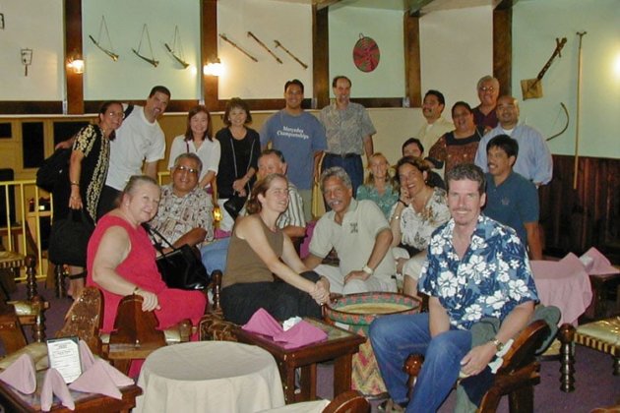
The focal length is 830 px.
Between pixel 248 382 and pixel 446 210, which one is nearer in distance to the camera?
pixel 248 382

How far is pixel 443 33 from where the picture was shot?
9.97m

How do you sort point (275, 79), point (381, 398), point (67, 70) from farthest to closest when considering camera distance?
point (275, 79), point (67, 70), point (381, 398)

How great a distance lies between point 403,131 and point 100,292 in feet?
23.8

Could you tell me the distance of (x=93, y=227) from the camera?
5.61 meters

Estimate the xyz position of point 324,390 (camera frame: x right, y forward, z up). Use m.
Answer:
(0.07, 4.35, -0.97)

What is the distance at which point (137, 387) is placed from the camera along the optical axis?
9.46 feet

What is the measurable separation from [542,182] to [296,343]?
11.4 ft

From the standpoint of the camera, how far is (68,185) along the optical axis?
5.81 metres

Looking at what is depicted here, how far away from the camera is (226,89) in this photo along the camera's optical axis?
29.6 ft

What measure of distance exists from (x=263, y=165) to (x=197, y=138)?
4.03ft

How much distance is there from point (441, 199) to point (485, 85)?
7.22 feet

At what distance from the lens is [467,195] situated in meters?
3.45

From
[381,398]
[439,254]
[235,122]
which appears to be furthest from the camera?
[235,122]

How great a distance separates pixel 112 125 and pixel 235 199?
1078 mm

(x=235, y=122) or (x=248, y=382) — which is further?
(x=235, y=122)

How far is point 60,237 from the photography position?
17.5ft

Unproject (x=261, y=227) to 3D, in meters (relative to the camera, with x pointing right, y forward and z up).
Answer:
(-0.25, 4.28, -0.11)

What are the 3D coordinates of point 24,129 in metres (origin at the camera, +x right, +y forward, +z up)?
(-3.17, 9.20, 0.86)

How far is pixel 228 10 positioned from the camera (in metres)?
8.92

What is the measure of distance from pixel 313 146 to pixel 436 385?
12.7ft

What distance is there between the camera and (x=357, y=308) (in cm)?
416
